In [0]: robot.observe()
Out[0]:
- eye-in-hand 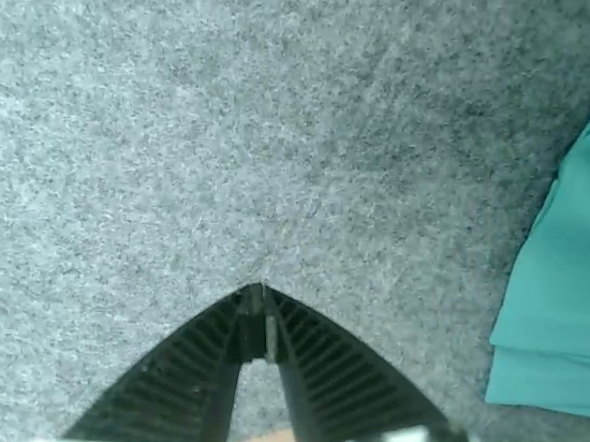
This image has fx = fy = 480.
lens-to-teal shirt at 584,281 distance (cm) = 20.6
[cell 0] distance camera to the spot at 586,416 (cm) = 22.6
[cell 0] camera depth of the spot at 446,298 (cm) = 20.9
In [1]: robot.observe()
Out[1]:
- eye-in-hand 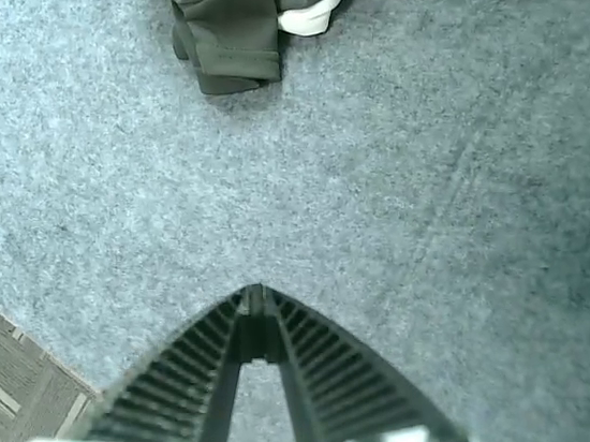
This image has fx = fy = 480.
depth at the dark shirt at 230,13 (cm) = 29.6
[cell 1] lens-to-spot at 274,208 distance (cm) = 30.6
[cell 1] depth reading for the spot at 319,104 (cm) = 30.6
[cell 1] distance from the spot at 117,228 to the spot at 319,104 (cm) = 16.2
